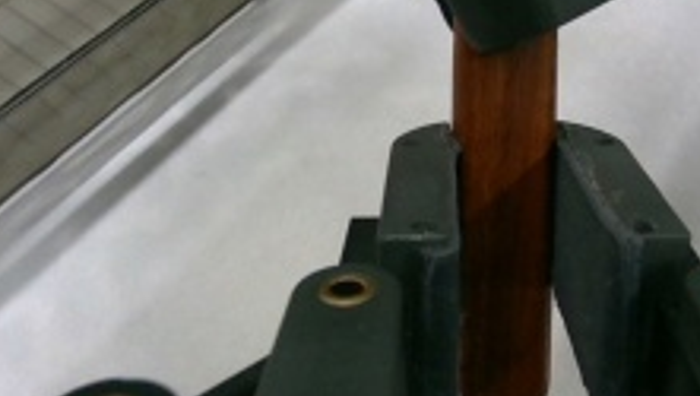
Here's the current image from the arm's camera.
What's the depth of the spot at column 106, row 172 in this frame? [centimetres] Format: JSON
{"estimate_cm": 21.7}

How far does the camera sit from the spot at column 242, row 182? [centimetres] Format: JSON
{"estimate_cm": 21.5}

Please report the distance between the lens and the spot at column 163, row 121. [centimetres] Format: JSON
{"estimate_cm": 22.6}

Which is the far one, the spot at column 223, row 255 or the spot at column 530, row 394? Format: JSON
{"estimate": "spot at column 223, row 255"}

What is the distance between the spot at column 223, row 255 and the spot at column 163, row 121, measured point to point? [centimetres] Format: JSON
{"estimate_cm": 5.2}

Work out how far the spot at column 182, row 14 is from the camera's viewpoint. [centimetres] Format: JSON
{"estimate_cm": 22.3}

what's the real distance the spot at column 106, row 172 to the spot at column 182, row 14
[centimetres] Format: JSON
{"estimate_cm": 5.4}

